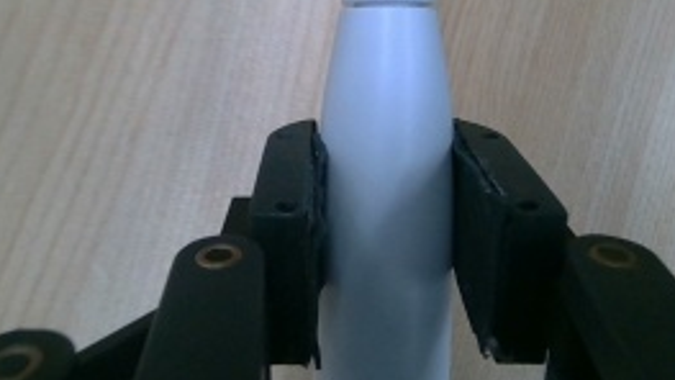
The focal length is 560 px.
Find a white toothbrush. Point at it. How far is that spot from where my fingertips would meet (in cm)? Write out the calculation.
Where the fingertips would meet: at (371, 173), depth: about 11.4 cm
White toothbrush: at (386, 214), depth: about 9.3 cm
Ahead = object depth - fingertip depth = 9.3 - 11.4 = -2.1 cm
Right of the fingertips: about 0.1 cm
Down from the fingertips: about 0.5 cm
Straight-line distance = sqrt(ahead^2 + right^2 + down^2) = sqrt((-2.1)^2 + 0.1^2 + 0.5^2) = 2.2 cm
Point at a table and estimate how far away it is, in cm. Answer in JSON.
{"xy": [37, 21], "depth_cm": 15.4}
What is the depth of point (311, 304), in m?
0.079
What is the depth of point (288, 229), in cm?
7.5
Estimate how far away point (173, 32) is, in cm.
15.3
